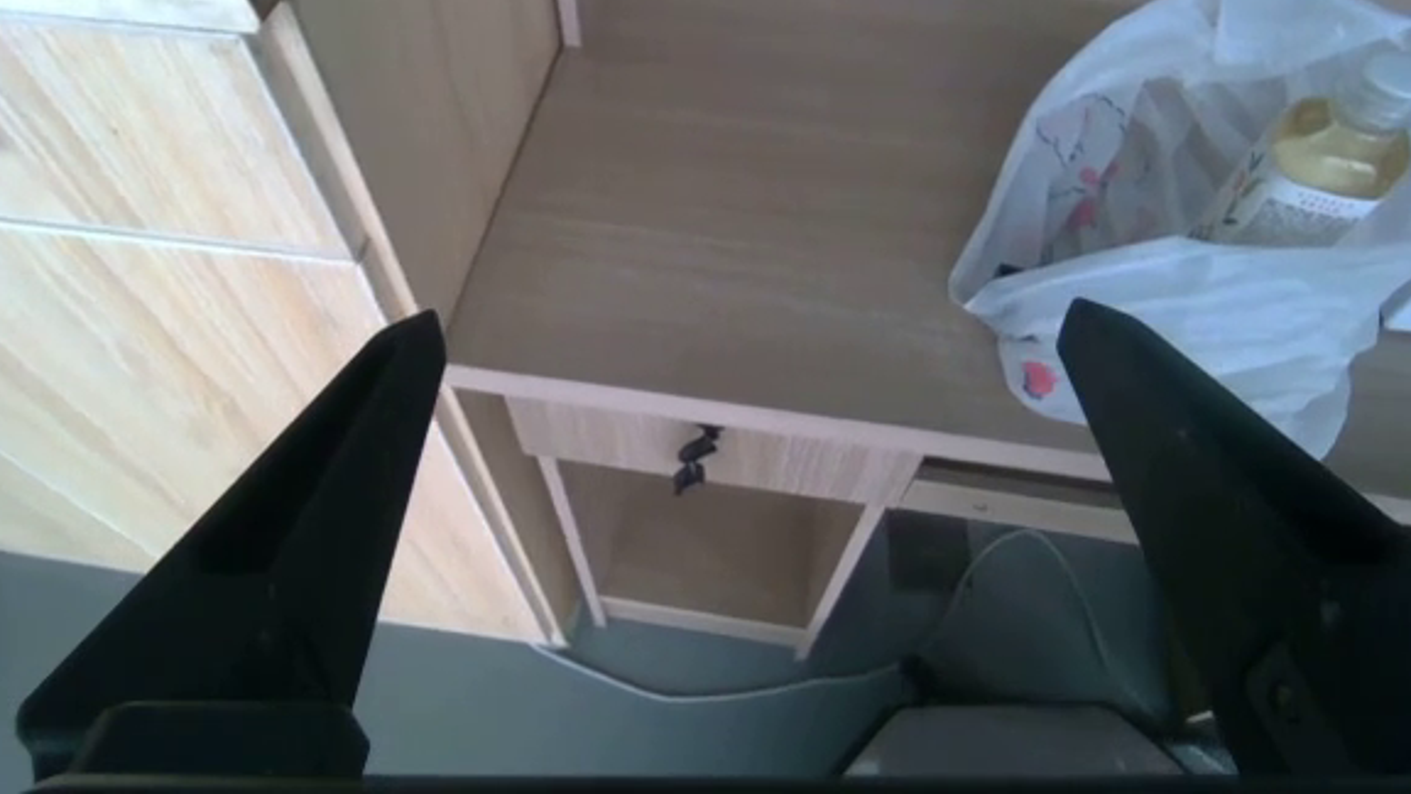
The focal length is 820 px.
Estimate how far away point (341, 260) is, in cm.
41.7
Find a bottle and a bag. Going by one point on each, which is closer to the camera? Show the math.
Bottle: at (1324, 167), depth ≈ 42.7 cm
Bag: at (1150, 116), depth ≈ 60.7 cm
Depths: 42.7 < 60.7
Answer: bottle
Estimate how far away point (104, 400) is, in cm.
61.0
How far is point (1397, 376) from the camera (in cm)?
51.5
